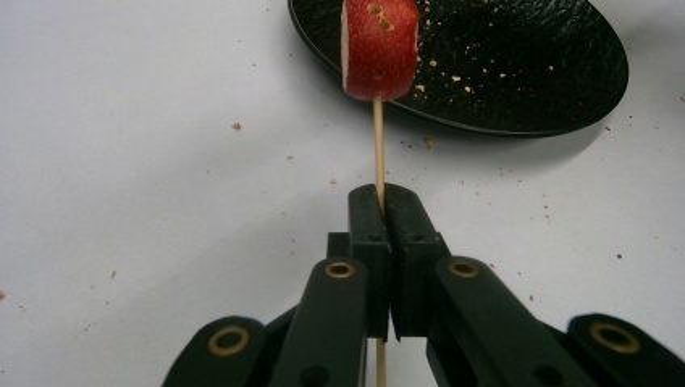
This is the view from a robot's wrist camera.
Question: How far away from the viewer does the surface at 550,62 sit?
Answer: 21.6 centimetres

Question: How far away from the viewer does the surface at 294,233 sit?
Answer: 14.6 centimetres

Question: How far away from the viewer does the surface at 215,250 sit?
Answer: 13.8 centimetres

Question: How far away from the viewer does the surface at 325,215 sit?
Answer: 15.2 centimetres

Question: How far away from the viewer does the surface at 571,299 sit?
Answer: 14.4 centimetres

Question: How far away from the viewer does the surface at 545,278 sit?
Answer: 14.8 centimetres

